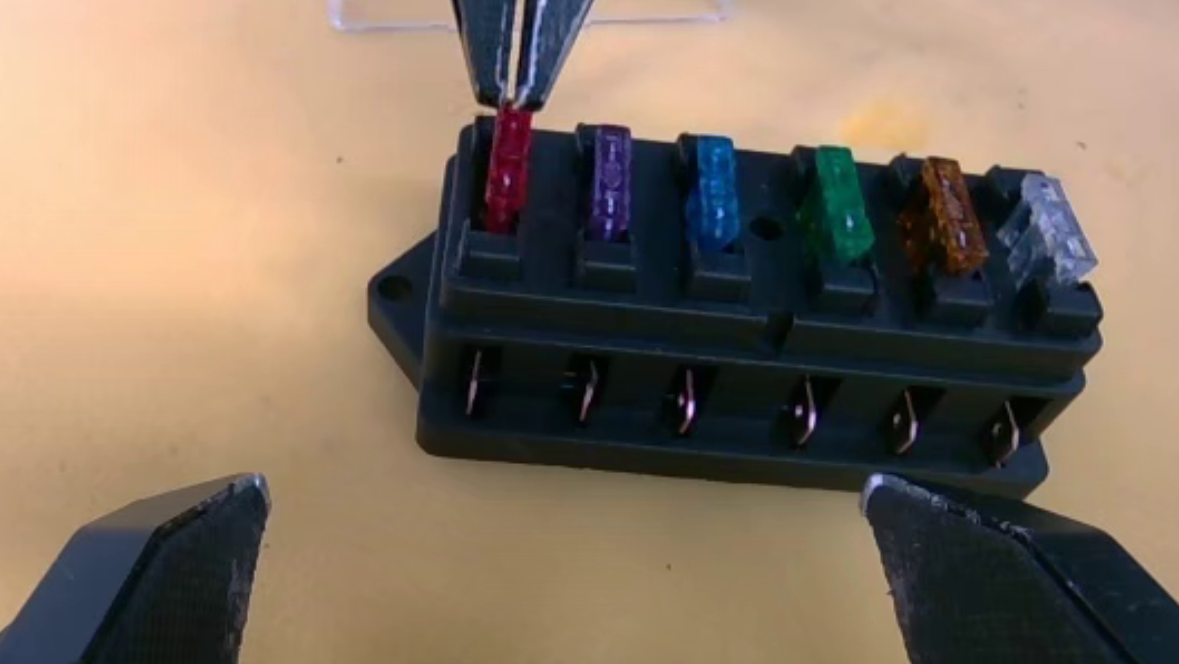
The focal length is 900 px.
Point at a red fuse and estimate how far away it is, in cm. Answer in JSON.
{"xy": [507, 168], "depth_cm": 13.1}
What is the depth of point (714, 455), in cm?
14.2
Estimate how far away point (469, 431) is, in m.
0.140
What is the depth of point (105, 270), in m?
0.161
